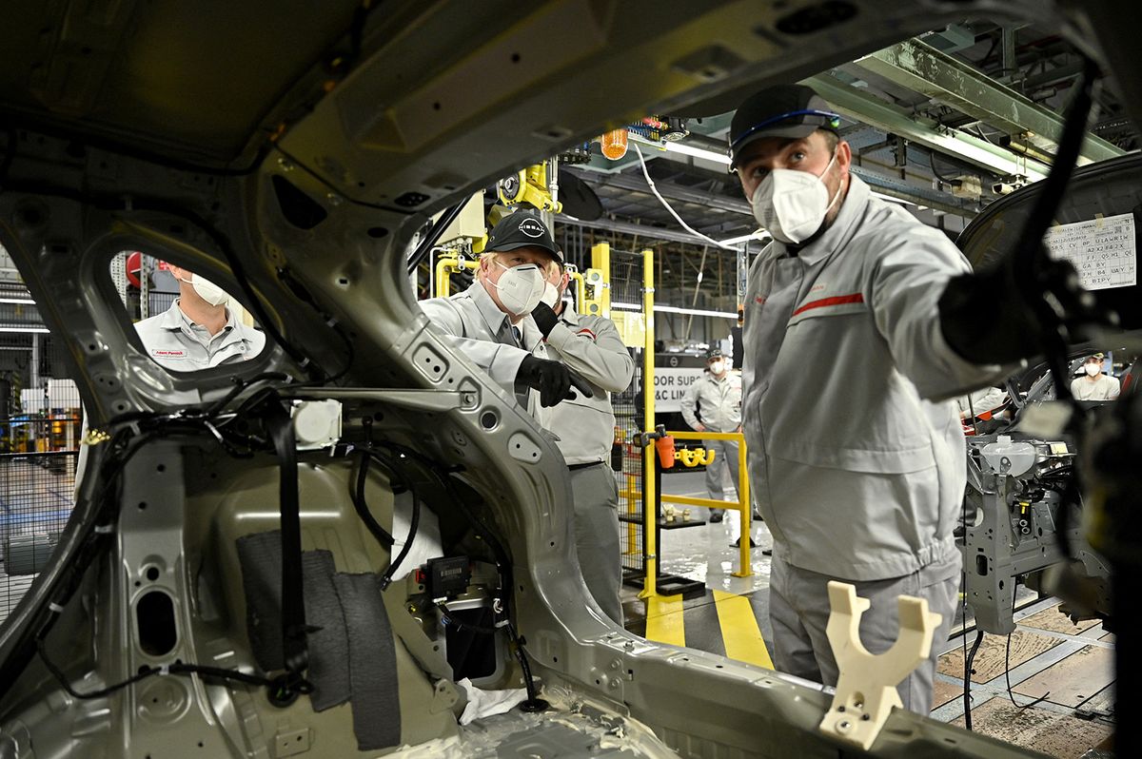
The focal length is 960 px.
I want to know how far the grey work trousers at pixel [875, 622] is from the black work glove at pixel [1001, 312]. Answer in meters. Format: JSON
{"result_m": 0.81}
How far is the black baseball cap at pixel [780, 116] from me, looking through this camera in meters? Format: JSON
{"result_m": 1.78}
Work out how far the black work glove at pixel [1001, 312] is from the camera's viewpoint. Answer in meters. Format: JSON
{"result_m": 1.12}
